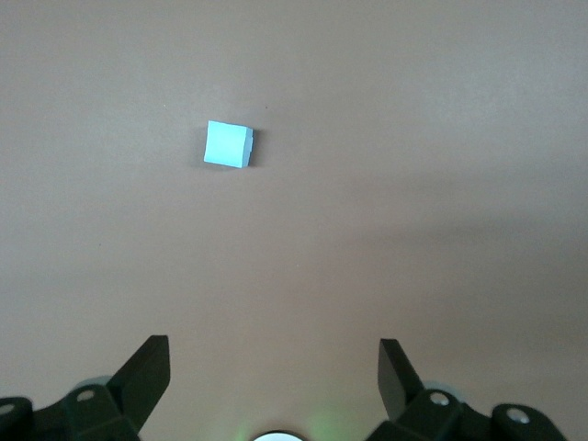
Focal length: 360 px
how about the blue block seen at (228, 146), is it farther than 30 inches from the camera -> No
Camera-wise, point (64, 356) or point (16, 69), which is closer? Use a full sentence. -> Between point (64, 356) and point (16, 69), the one that comes first in depth is point (16, 69).
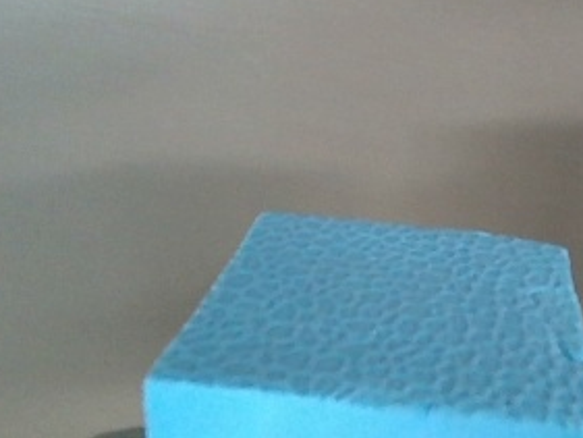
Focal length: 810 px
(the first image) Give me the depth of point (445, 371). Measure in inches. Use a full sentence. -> Judging by eye, point (445, 371) is 25.9 inches from the camera.
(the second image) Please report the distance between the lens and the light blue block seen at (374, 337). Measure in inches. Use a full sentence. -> Seen from the camera, the light blue block seen at (374, 337) lies at a depth of 4.7 inches.
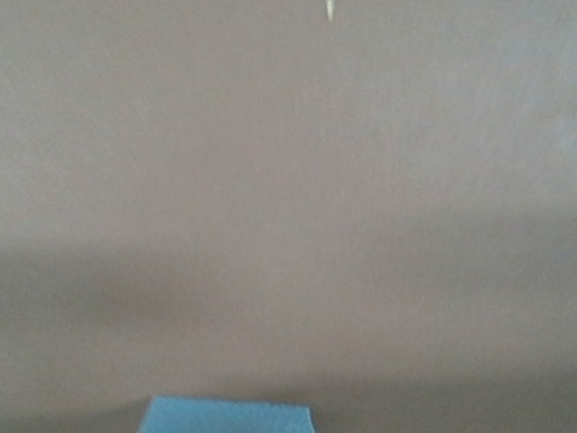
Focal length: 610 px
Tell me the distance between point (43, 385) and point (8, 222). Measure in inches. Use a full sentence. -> Measured point to point, point (43, 385) and point (8, 222) are 2.4 inches apart.
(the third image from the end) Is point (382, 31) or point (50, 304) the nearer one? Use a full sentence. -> For point (382, 31) versus point (50, 304), closer to the camera is point (382, 31).
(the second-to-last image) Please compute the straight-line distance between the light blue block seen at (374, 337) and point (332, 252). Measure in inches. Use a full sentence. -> Going straight from the light blue block seen at (374, 337) to point (332, 252) covers 1.0 inches.
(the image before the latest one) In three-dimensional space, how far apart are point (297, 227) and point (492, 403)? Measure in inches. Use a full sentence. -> The distance from point (297, 227) to point (492, 403) is 2.2 inches.
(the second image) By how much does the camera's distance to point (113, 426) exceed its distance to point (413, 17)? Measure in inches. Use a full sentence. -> Subtracting the depth of point (413, 17) from that of point (113, 426) gives 2.5 inches.
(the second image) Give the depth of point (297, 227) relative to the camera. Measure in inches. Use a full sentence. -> Point (297, 227) lies at roughly 6.0 inches from the camera.
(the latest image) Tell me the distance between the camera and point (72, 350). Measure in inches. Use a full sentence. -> Relative to the camera, point (72, 350) sits at a depth of 8.5 inches.
